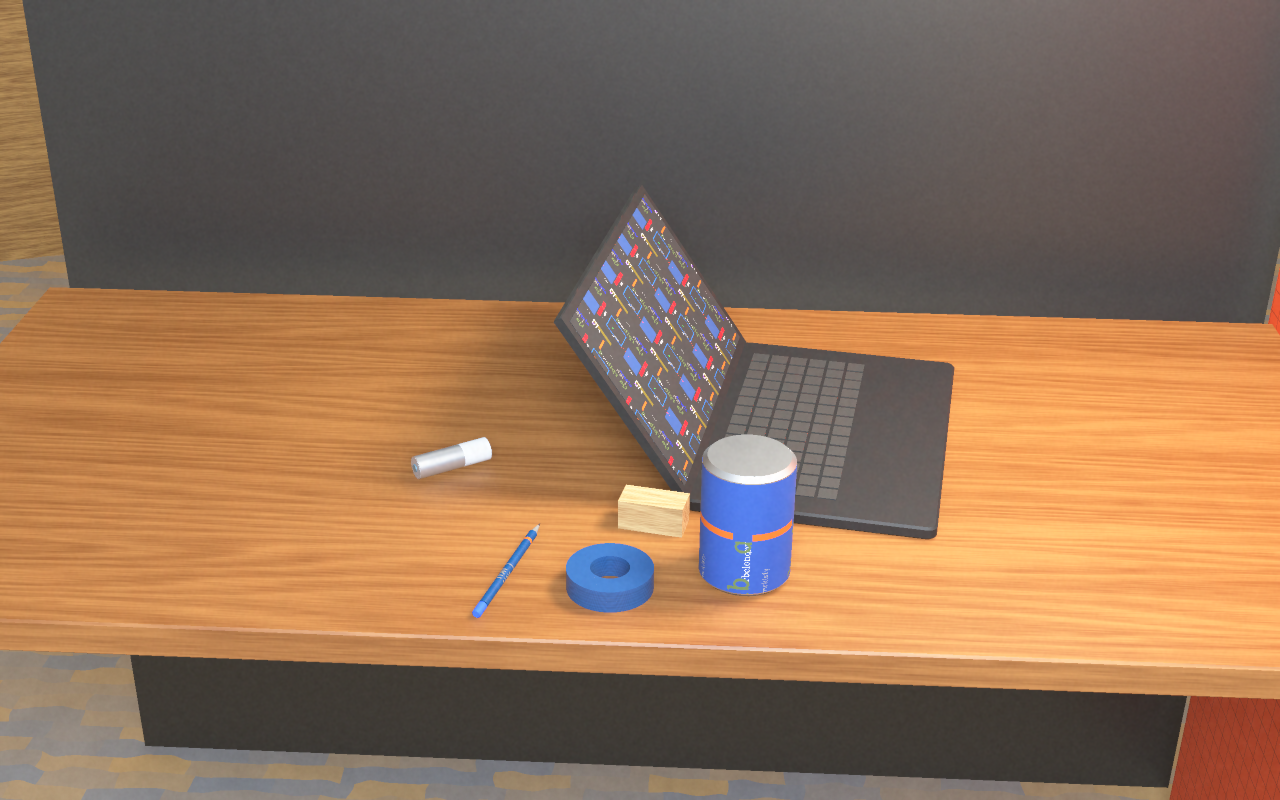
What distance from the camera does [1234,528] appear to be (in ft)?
4.644

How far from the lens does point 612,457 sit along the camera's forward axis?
1511 millimetres

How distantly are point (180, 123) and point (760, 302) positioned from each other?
66.9 centimetres

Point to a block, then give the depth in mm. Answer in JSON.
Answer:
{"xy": [653, 511], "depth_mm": 1389}

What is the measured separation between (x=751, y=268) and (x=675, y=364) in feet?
1.213

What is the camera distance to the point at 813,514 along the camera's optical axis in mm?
1407

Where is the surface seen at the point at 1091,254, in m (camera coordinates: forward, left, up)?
(1.835, -0.498, 0.160)

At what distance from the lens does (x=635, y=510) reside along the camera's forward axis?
54.84 inches

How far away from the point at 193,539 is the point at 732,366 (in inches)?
21.60

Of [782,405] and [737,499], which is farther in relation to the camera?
[782,405]

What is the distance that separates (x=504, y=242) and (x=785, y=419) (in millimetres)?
466

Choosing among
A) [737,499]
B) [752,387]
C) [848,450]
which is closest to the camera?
[737,499]

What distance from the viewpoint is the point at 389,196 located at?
6.048 ft

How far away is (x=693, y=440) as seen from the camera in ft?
4.871

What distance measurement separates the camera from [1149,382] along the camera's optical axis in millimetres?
1653

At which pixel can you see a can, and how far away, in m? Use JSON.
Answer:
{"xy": [747, 514], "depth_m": 1.279}

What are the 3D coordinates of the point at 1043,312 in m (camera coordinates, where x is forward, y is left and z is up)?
(1.870, -0.453, 0.098)

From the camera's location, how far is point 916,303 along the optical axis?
73.72 inches

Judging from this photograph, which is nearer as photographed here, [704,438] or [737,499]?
[737,499]
